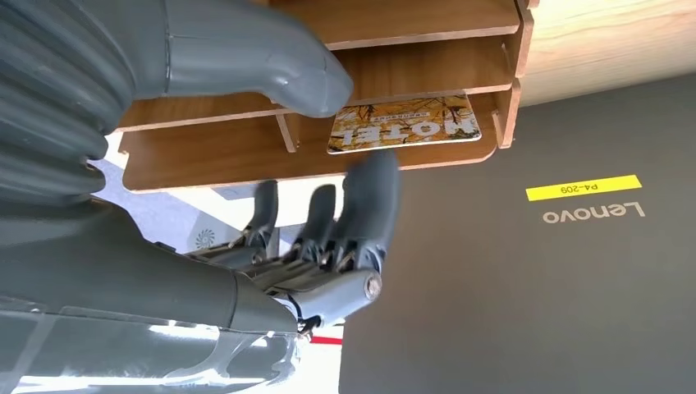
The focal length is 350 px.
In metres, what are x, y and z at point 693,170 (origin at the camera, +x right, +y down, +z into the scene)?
(0.229, -0.021, 0.231)

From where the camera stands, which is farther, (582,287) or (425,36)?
(582,287)

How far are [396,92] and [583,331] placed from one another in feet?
0.556

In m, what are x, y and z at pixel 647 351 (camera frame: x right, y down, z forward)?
(0.154, 0.077, 0.180)

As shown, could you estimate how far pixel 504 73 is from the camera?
5.41 inches

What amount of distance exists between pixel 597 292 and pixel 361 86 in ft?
0.598

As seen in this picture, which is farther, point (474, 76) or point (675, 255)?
point (675, 255)

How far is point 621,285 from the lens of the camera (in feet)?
0.664

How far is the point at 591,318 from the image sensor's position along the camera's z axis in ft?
0.648

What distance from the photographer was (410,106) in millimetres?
139

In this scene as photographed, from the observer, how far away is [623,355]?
0.597ft

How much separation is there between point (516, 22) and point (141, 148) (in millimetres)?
181

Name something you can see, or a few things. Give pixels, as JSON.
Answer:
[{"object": "hotel key card", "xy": [405, 123]}]

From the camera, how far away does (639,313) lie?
19.1 centimetres

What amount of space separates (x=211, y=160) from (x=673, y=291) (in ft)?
0.841

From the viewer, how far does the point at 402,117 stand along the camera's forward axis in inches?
5.19

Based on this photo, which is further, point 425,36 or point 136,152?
point 136,152

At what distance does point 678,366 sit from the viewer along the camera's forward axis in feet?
0.566
